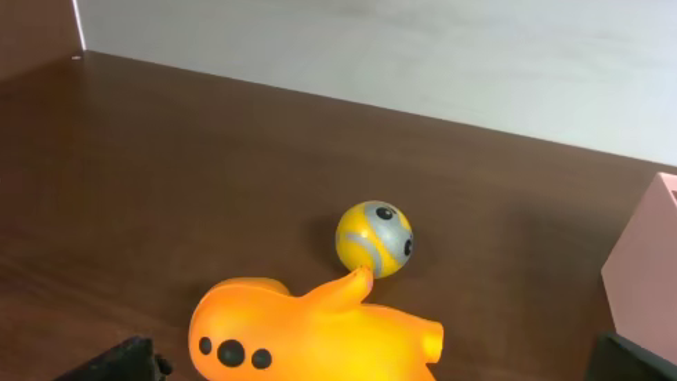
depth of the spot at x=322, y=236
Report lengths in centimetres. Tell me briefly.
About 38.3 centimeters.
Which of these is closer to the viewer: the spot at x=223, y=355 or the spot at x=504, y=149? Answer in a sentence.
That's the spot at x=223, y=355.
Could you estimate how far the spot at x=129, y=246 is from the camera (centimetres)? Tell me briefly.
35.6 centimeters, roughly.
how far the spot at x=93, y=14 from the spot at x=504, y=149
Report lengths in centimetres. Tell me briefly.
60.6 centimeters or so.
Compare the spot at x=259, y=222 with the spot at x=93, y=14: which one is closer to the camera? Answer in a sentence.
The nearer one is the spot at x=259, y=222.
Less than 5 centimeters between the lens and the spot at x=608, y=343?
no
